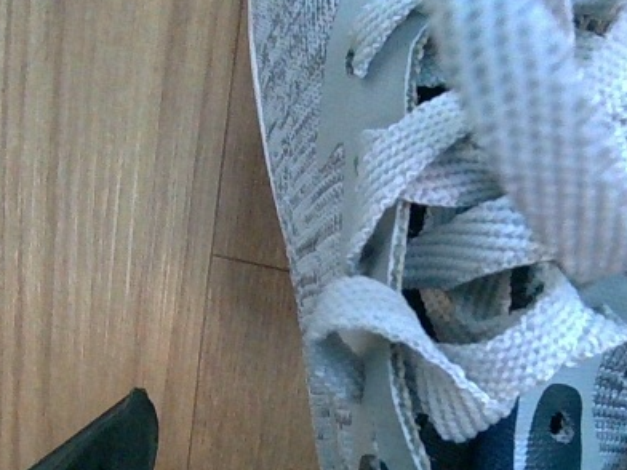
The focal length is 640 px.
For the TCP to reach the sneaker near (507,77), what translation is needed in the TCP frame? -> Right 5 mm, up 56 mm, back 19 mm.
